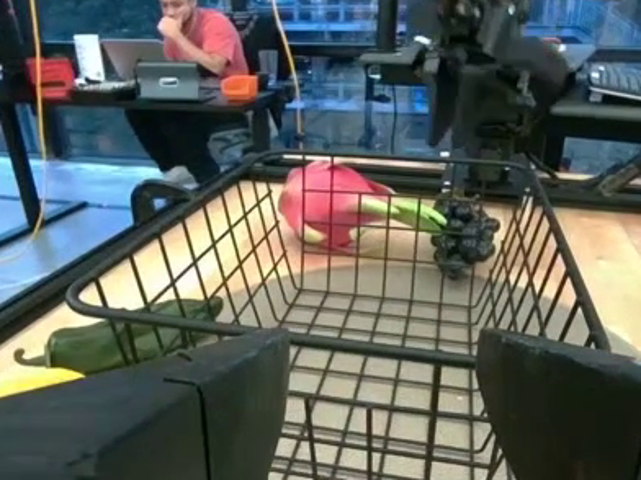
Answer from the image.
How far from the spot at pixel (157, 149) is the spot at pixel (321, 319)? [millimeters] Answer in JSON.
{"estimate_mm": 2629}
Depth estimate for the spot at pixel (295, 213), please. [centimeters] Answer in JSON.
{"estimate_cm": 57.1}
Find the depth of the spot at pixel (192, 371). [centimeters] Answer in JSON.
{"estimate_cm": 6.8}
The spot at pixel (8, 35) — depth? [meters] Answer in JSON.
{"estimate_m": 2.454}
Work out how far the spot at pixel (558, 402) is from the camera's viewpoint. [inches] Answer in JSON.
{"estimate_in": 3.1}
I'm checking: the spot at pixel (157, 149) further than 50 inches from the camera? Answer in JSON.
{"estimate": true}
